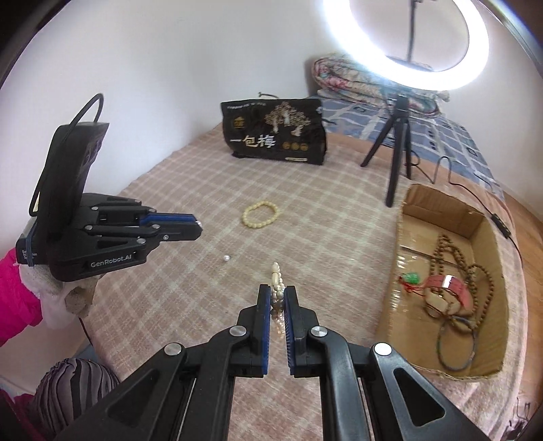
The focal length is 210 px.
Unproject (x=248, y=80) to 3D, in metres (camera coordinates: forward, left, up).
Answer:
(0.665, 0.099, 0.620)

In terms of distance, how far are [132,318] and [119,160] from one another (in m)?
0.443

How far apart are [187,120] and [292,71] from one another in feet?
2.174

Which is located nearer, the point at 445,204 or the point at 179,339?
the point at 179,339

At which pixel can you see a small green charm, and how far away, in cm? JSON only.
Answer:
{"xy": [412, 278], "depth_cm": 22.5}

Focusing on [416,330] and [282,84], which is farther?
[282,84]

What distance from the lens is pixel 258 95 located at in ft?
2.452

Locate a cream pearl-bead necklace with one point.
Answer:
[277, 288]

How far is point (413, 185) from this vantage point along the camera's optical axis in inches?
10.35

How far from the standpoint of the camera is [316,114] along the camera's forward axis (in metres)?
0.355

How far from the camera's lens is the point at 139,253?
0.431 feet

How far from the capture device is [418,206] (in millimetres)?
283

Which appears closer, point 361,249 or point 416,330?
point 416,330

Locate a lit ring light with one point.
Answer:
(421, 41)

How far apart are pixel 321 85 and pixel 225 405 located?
1.287 m

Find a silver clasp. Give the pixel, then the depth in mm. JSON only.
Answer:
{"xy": [448, 283], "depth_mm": 157}

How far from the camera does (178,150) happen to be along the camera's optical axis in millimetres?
578

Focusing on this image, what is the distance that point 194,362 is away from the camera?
60mm

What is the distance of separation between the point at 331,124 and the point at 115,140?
68.0 cm

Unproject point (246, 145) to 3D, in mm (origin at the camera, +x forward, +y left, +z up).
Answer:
(460, 63, 213)

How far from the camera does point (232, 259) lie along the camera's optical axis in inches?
11.38

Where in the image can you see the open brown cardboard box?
(400, 258)
